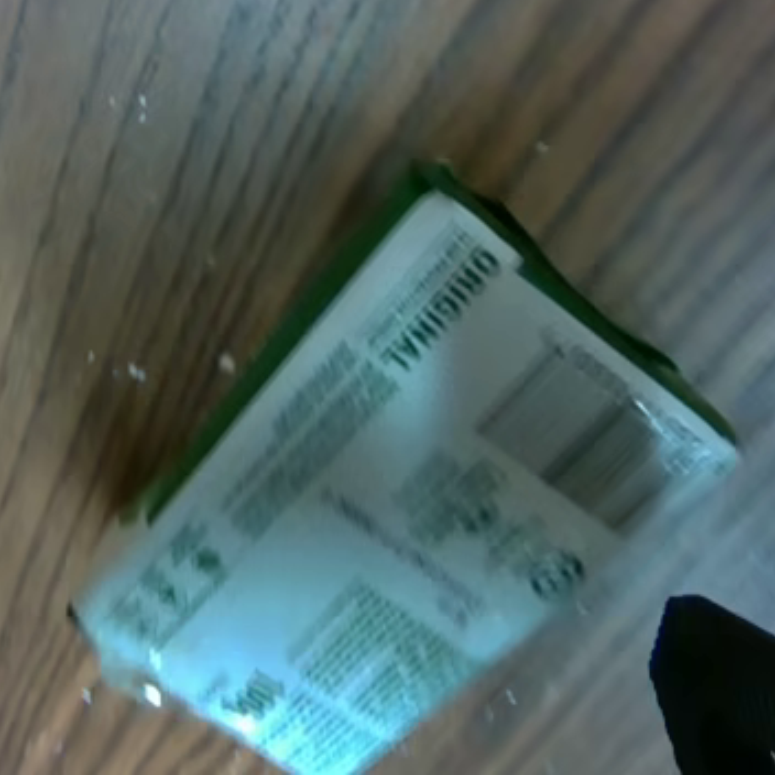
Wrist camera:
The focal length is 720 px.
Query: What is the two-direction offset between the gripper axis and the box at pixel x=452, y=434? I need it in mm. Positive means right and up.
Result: [18, 27]
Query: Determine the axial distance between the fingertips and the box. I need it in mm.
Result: 7
